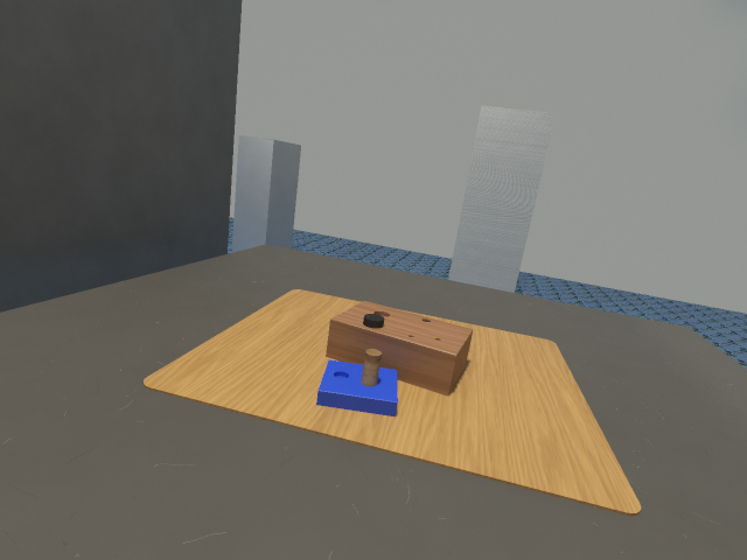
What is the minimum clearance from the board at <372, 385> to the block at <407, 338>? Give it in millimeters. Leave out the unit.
7
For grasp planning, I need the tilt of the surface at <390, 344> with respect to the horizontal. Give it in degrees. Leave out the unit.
90
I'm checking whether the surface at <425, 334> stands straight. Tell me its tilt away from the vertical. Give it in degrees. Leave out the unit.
90
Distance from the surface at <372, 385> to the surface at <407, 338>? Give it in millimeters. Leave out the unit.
65
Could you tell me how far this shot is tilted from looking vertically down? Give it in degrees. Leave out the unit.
76
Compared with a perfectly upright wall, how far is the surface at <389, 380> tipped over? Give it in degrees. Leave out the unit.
90
